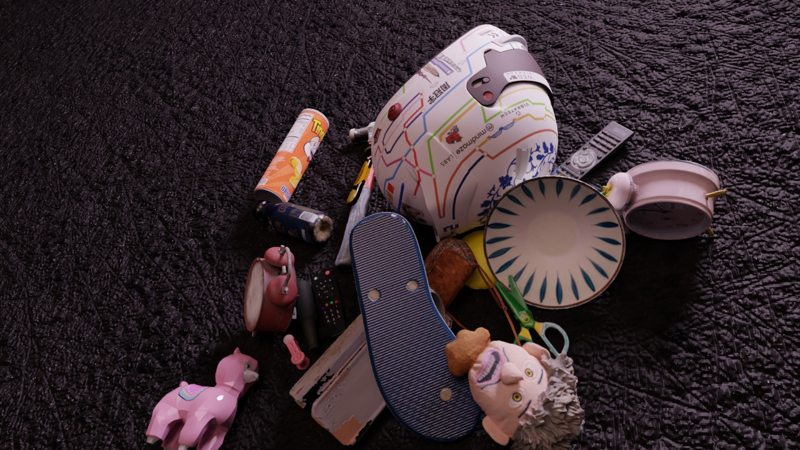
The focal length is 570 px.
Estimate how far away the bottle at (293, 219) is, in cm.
99.4
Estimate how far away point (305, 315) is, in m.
0.848
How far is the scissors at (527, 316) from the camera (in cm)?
73.3
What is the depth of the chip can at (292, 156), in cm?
109.5
